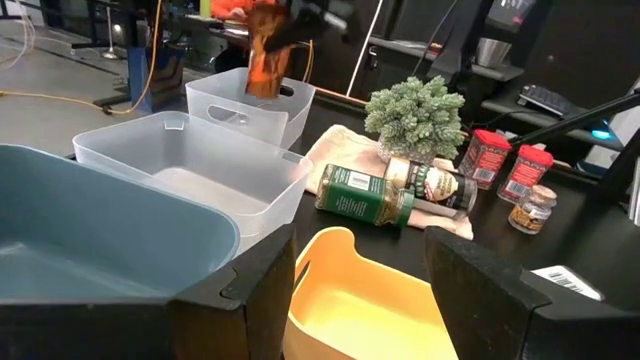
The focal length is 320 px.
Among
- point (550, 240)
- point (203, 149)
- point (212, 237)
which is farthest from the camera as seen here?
point (550, 240)

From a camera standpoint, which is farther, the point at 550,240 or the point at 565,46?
the point at 565,46

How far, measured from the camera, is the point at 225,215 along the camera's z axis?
21.9cm

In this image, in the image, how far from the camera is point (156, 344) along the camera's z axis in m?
0.037

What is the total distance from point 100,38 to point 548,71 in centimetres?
438.7

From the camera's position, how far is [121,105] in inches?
103.85

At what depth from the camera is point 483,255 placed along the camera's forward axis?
0.079 meters

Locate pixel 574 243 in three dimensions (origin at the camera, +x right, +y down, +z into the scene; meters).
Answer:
(0.349, 0.083, 0.445)

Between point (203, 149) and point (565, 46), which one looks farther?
point (565, 46)

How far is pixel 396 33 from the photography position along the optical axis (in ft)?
3.809

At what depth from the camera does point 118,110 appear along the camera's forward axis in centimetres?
254.4

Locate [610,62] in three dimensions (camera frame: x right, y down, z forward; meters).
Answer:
(1.855, -0.783, 2.069)

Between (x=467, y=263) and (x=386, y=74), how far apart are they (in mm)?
1144

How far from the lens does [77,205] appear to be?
0.788 ft

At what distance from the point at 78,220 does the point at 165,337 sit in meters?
0.267

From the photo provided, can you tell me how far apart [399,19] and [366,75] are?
22.3cm

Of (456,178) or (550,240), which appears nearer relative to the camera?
(456,178)

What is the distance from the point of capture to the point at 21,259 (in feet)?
0.780

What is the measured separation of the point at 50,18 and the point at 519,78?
188.75 inches

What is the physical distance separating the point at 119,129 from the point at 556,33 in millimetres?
2690

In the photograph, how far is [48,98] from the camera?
96.46 inches

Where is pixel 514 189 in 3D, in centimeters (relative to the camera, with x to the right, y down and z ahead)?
(30.5, 0.9, 51.2)

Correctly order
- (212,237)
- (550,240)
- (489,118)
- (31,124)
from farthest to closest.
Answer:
(31,124) → (489,118) → (550,240) → (212,237)
